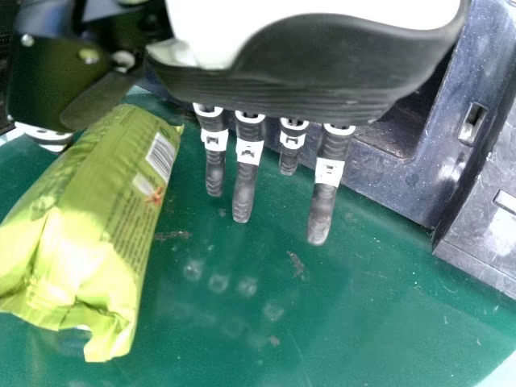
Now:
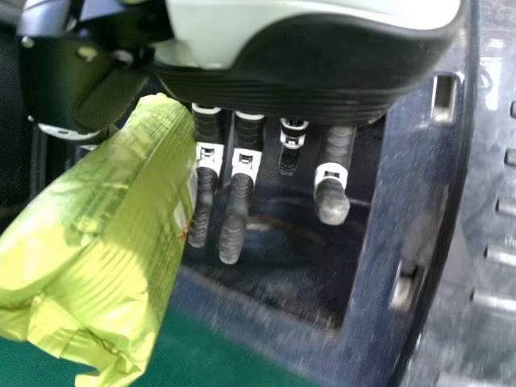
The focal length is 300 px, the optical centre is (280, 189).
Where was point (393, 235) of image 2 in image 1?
[469, 80]
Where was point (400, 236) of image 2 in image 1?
[475, 82]
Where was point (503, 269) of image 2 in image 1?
out of view
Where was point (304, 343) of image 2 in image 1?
[375, 169]
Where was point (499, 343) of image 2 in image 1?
out of view
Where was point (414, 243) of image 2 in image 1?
[485, 89]
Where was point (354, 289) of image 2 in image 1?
[429, 122]
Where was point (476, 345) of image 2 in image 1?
out of view
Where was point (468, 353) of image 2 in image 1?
out of view
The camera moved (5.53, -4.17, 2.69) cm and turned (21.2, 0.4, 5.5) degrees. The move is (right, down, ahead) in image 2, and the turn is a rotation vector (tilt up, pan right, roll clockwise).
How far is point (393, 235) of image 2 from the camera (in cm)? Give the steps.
In image 1: (469, 80)
Lens distortion: too large to triangulate
Estimated depth ≈ 15.4 cm
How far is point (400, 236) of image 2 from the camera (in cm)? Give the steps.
In image 1: (475, 82)
Lens distortion: too large to triangulate
Estimated depth ≈ 15.2 cm
